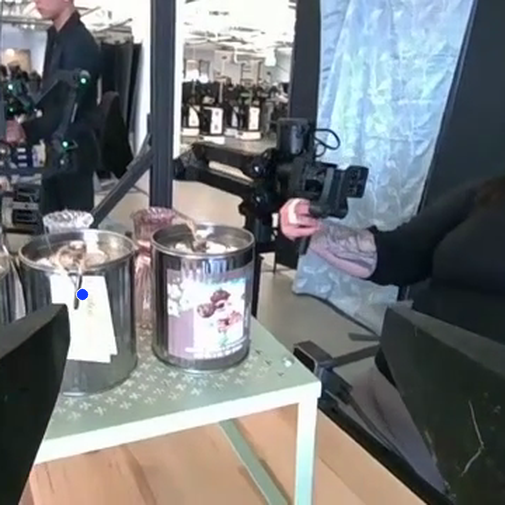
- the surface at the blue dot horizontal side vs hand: left
